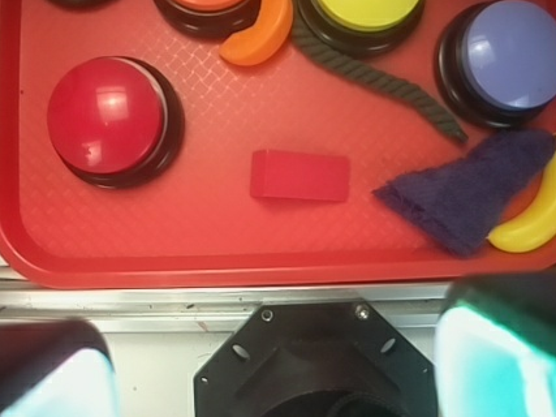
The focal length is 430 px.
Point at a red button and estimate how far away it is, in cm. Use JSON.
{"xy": [107, 116], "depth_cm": 25.4}
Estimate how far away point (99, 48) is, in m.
0.290
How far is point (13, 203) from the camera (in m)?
0.283
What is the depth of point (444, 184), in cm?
27.4
